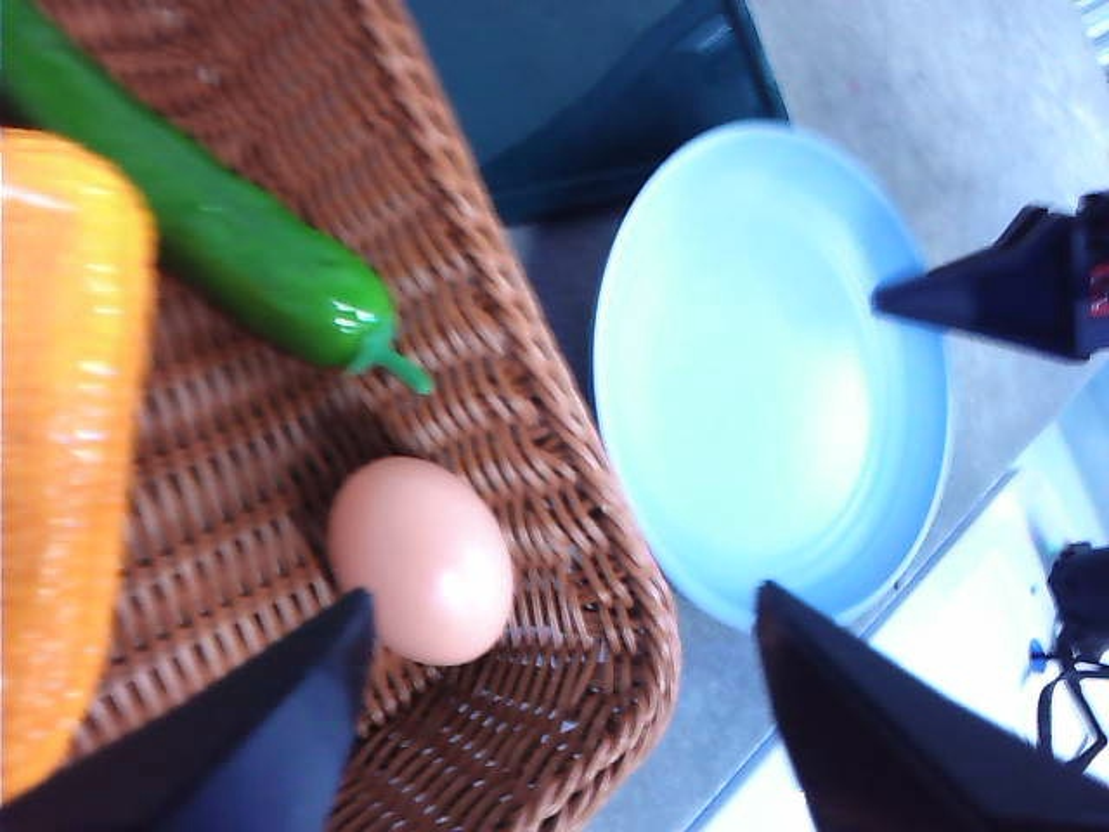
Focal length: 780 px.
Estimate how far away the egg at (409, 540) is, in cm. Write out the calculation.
True span ≈ 6.0 cm
Endpoints: (357, 471), (490, 648)
Span in the image = √((490 - 357)² + (648 - 471)²) = 221 px
Distance = focal length · true span / span in the image = 780 · 6.0 / 221 = 21.2 cm
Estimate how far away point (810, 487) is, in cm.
36.6
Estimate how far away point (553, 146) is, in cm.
31.7
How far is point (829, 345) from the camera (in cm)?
38.8
